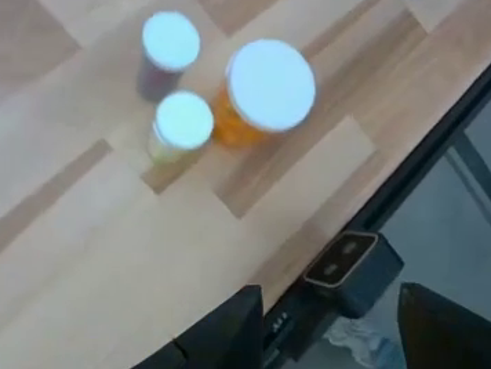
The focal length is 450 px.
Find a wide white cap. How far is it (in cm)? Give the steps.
Pixel: (272, 84)
Opposite edges: (271, 40), (271, 130)
Apparent span = 130 − 40 = 90 px
Actual span ≈ 4.5 cm
Depth = focal length × actual span ÷ apparent span = 450 × 4.5 ÷ 90 = 22.5 cm
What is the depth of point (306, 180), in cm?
29.8
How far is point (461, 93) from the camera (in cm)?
35.8
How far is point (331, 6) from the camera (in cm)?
31.3
